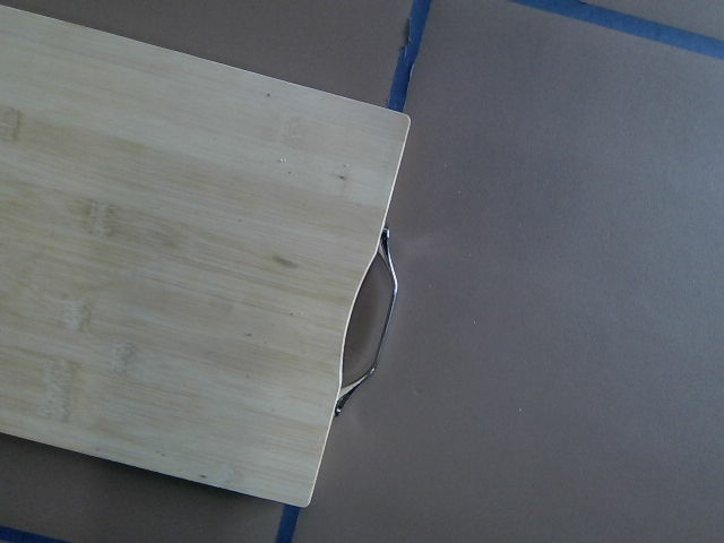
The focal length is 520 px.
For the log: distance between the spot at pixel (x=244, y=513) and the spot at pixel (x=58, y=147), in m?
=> 0.245 metres
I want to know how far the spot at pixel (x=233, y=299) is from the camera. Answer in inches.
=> 12.0 inches
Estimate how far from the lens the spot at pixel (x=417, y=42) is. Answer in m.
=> 0.304 metres
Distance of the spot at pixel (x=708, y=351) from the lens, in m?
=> 0.324 metres
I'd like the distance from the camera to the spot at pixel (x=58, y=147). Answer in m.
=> 0.294 metres
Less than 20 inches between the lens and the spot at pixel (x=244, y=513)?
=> Yep
